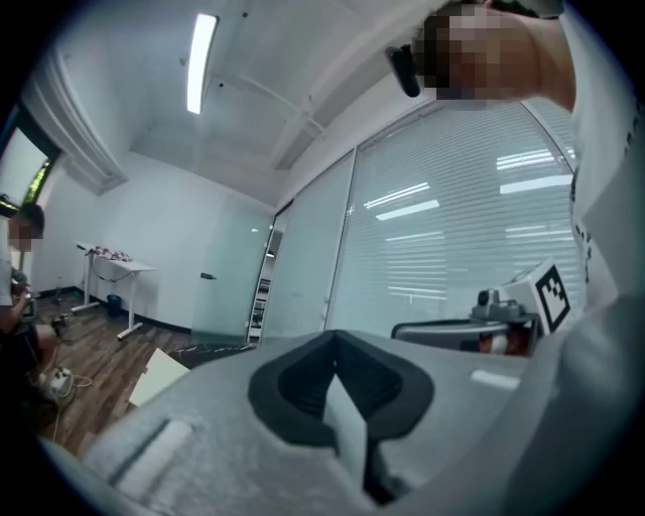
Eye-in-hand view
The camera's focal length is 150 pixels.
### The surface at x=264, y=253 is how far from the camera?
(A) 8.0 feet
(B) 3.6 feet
(A)

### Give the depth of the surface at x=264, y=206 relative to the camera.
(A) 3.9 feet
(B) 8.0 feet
(B)

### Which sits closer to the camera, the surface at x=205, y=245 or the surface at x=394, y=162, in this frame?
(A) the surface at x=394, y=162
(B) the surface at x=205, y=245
(A)

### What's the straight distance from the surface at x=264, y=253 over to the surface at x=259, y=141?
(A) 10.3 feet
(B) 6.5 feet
(B)

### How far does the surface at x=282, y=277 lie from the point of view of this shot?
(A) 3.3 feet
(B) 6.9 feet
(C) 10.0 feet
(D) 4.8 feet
(D)

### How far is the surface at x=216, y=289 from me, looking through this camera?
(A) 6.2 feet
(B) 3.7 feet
(A)

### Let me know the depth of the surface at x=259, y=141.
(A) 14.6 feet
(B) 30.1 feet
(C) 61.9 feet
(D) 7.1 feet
(D)

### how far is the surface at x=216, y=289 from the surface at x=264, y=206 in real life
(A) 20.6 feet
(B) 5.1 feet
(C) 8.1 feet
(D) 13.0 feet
(B)

